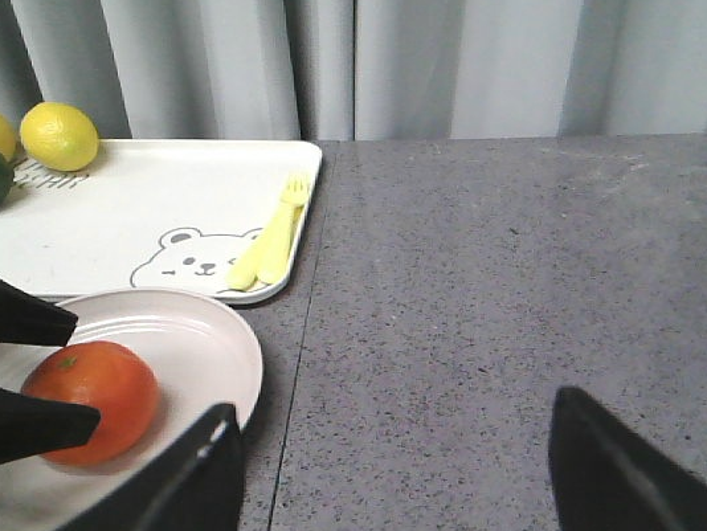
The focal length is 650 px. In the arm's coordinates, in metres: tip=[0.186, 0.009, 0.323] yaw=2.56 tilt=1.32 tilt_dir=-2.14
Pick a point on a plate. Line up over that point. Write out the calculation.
Plate: pixel (211, 347)
Where the gripper would land: below the image
Error right in the image ≈ -0.141 m
Error up in the image ≈ 0.256 m
Image right, in the arm's axes = (cos(yaw), sin(yaw)) = (cos(2.56), sin(2.56)) = (-0.836, 0.549)
Image up, in the arm's axes = (-sin(yaw), cos(yaw)) = (-0.549, -0.836)
Move = error right · image right + error up · image up = -0.141 · (-0.836, 0.549) + 0.256 · (-0.549, -0.836) = (-0.023, -0.291) m
New position = tip + move = (0.186, 0.009) + (-0.023, -0.291) = (0.163, -0.282) m
Length of the move = √((-0.023)² + (-0.291)²) = 0.292 m
Already lined up (within 0.02 m)? 0.292 ≥ 0.02, so no
